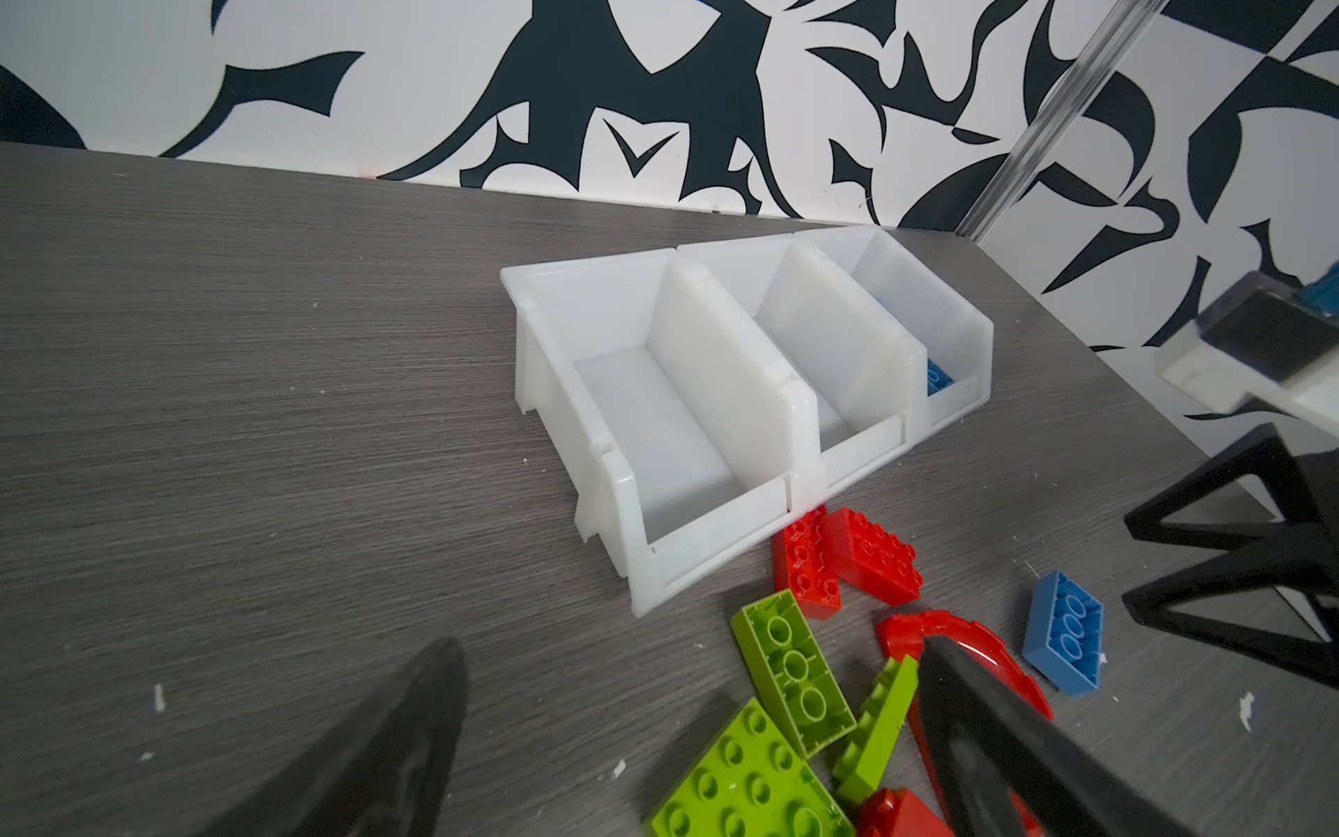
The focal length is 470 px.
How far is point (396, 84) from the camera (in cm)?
40.7
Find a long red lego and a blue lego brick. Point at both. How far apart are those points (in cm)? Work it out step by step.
Long red lego: at (867, 556), depth ~ 27.4 cm
Blue lego brick: at (1062, 646), depth ~ 28.4 cm
Difference across the image ~ 13.4 cm
Depth difference = 28.4 - 27.4 = 1.0 cm
Straight-line distance = sqrt(difference across the image**2 + depth difference**2) = sqrt(13.4**2 + 1.0**2) = 13.4 cm
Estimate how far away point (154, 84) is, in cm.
35.9
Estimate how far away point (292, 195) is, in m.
0.375
